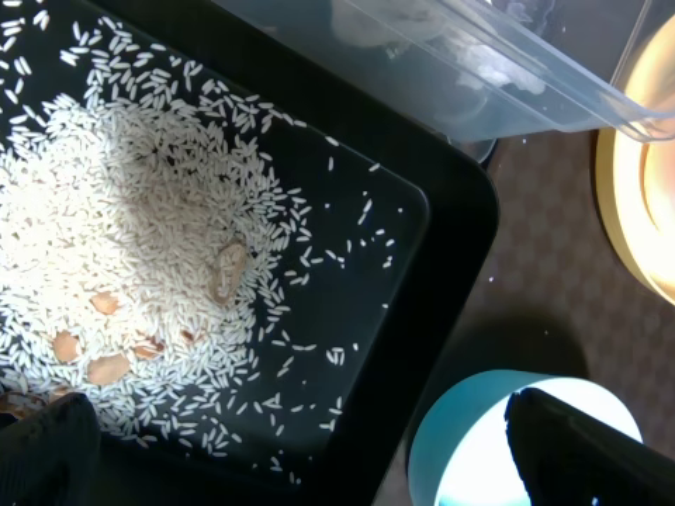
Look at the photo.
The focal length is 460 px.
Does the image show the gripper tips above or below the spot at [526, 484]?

The gripper tips appear above the spot at [526, 484] in the image.

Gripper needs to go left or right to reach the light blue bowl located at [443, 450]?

Looks like right.

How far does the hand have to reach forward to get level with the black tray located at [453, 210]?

Roughly 14 centimetres ahead of the tips.

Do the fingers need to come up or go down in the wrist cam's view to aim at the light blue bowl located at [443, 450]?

Should be down.

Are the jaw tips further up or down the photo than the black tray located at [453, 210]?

The jaw tips are further down in the photo.

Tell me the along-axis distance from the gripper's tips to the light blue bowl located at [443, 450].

About 8 centimetres, forward only.

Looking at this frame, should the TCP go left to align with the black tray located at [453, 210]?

nope

